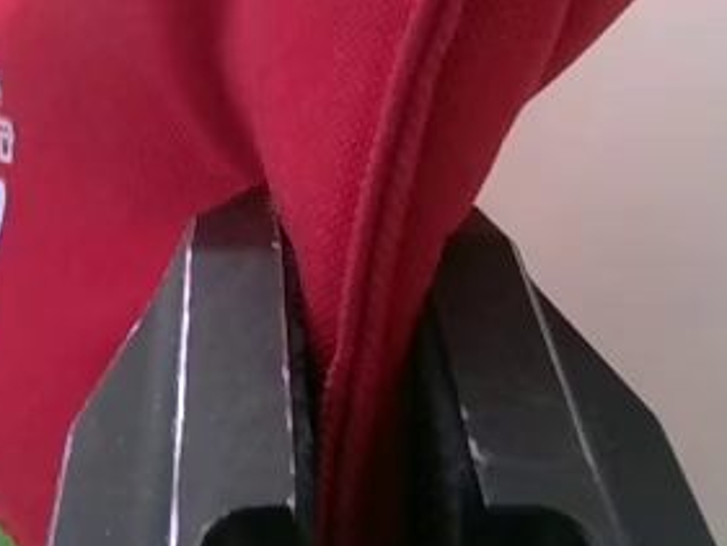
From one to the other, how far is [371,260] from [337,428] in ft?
0.035

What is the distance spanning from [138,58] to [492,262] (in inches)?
2.21

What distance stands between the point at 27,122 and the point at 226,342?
9.4 centimetres

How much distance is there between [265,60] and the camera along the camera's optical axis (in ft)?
0.272

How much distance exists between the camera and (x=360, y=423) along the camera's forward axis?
6.6cm

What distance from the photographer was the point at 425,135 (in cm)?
6.4

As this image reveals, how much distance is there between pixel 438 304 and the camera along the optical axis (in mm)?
67

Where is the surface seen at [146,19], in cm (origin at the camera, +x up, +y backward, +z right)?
(2.8, -10.8, -2.4)

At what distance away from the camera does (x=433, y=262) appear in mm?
67

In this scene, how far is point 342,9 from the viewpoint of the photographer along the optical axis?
0.069m

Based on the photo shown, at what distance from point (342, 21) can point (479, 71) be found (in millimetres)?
11

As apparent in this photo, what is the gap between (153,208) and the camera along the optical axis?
11.2cm

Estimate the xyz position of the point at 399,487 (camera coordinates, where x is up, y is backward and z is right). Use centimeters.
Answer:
(-1.4, -6.8, 0.2)

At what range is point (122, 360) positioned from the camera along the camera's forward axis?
0.207 feet

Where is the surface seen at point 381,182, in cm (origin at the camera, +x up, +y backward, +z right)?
(0.6, -6.4, 0.1)

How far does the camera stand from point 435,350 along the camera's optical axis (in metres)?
0.065
